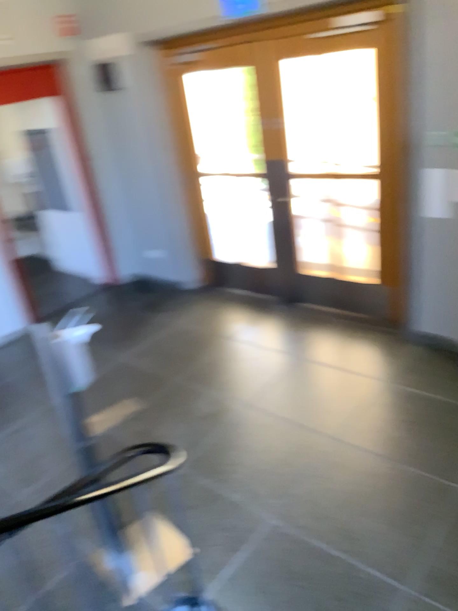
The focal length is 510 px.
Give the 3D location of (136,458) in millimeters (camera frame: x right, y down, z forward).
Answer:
(-574, 994, 3197)

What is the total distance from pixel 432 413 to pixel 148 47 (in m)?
3.92

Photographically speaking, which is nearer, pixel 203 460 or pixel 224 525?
pixel 224 525

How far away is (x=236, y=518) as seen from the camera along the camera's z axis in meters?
2.68

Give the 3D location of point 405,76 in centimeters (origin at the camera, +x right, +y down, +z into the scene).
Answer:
(112, -141, 324)

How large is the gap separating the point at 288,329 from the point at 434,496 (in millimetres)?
2003

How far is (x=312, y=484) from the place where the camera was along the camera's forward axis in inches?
110

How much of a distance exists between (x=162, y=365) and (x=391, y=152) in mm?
2360

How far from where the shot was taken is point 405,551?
236 centimetres

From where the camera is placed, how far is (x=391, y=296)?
13.2 ft

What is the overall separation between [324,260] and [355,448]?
187 cm

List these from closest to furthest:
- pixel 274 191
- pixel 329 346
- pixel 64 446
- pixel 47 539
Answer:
1. pixel 47 539
2. pixel 64 446
3. pixel 329 346
4. pixel 274 191

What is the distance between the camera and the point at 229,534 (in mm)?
2590

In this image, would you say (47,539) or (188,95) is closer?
(47,539)

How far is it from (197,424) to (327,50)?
275 cm

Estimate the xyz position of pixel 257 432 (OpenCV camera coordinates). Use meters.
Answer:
(0.19, 0.85, 3.26)

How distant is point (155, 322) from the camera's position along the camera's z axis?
4.94 m

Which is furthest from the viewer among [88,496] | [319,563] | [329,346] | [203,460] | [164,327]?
[164,327]

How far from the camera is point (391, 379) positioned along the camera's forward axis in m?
3.54

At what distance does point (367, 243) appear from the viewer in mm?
4070

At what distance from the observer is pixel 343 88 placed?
366cm

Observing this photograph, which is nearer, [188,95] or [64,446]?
[64,446]

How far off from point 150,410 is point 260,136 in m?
2.39
